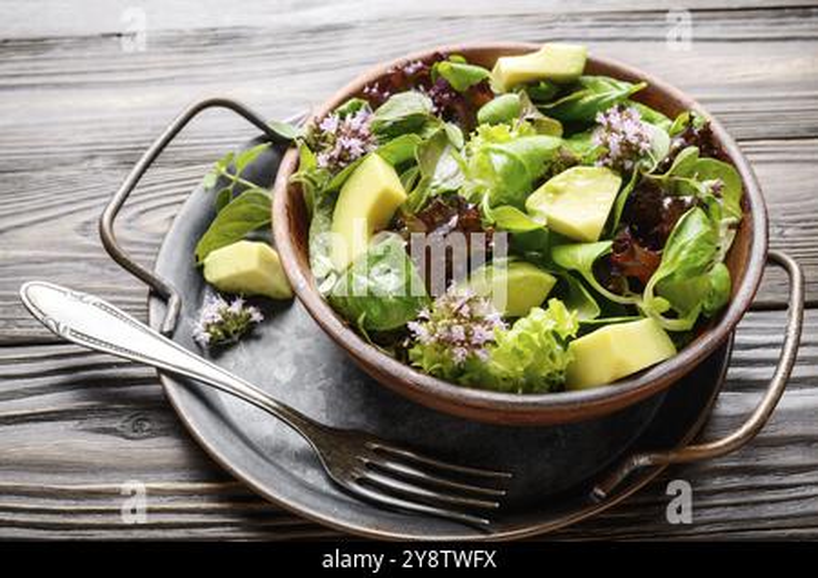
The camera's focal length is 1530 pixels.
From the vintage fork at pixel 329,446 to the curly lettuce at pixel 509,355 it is 0.082 m.
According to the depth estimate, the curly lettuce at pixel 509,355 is 0.556 m from the camera.
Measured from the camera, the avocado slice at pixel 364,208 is 0.591 m away.
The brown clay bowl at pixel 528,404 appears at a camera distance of 0.549 m.
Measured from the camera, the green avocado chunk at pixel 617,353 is 0.554 m away.
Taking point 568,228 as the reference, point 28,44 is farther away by 0.213 m.
